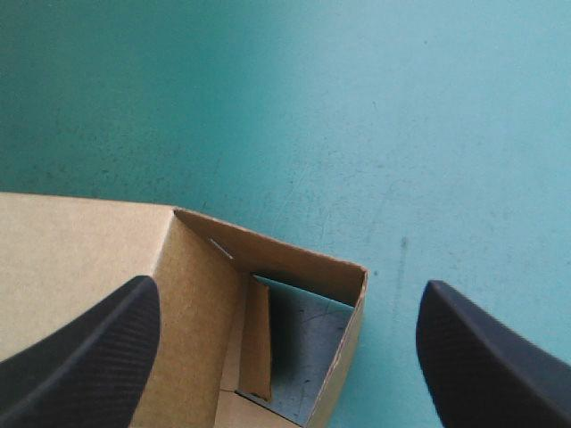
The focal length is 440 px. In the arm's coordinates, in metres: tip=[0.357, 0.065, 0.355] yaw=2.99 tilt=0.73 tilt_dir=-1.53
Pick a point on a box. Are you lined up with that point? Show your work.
Box: pixel (70, 250)
Where the gripper would land if lowered straight down: (336, 342)
Error right in the picture ≈ -0.149 m
Error up in the picture ≈ 0.046 m
Picture right, in the arm's axes = (cos(yaw), sin(yaw)) = (cos(2.99), sin(2.99)) = (-0.989, 0.151)
Picture up, in the arm's axes = (-sin(yaw), cos(yaw)) = (-0.151, -0.989)
Move = error right × picture right + error up × picture up = -0.149 × (-0.989, 0.151) + 0.046 × (-0.151, -0.989) = (0.140, -0.068) m
Target = tip + move = (0.357, 0.065) + (0.140, -0.068) = (0.497, -0.003) m
Length of the move = √(0.140² + (-0.068)²) = 0.156 m
Lined up (within 0.02 m)? 0.156 ≥ 0.02, so no
